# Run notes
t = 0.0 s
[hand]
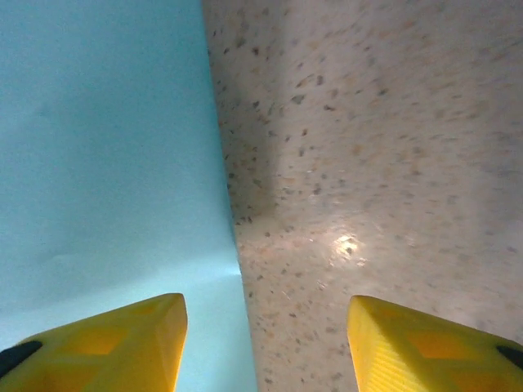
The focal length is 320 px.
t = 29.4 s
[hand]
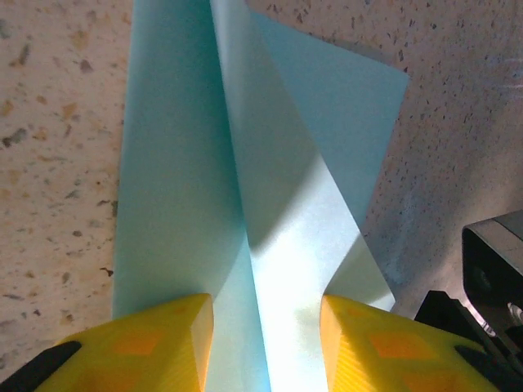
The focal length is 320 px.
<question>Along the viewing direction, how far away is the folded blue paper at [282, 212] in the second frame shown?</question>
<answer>9.5cm</answer>
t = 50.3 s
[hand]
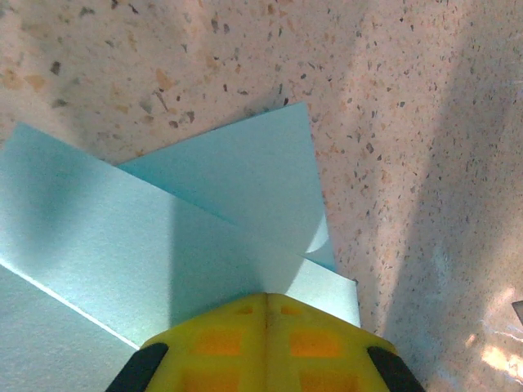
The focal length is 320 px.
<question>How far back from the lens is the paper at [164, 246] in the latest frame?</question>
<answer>7.3cm</answer>
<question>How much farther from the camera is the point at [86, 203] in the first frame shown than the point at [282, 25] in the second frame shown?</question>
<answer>2.0cm</answer>
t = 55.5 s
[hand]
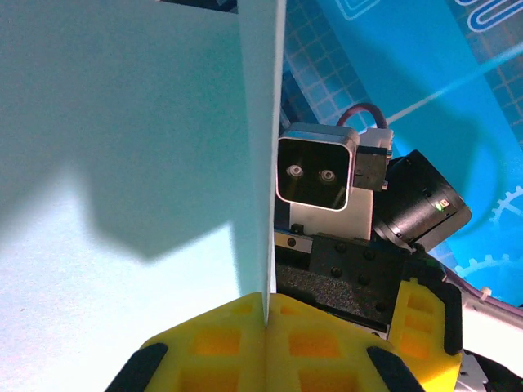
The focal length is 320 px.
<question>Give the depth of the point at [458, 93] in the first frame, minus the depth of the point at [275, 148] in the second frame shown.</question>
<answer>3.3cm</answer>
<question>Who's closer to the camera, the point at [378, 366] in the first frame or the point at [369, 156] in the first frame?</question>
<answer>The point at [378, 366] in the first frame</answer>
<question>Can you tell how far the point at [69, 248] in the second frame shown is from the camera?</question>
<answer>6.6cm</answer>
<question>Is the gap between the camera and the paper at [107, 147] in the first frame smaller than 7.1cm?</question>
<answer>No</answer>
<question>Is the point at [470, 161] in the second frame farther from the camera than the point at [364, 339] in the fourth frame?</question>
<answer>Yes</answer>
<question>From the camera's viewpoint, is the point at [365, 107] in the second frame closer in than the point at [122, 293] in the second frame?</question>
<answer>No</answer>
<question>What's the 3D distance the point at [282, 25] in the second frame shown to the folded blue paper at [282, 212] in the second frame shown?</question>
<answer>5.2cm</answer>
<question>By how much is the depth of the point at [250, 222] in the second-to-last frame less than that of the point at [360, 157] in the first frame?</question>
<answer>3.4cm</answer>
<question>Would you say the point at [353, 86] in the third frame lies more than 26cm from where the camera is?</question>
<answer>No</answer>
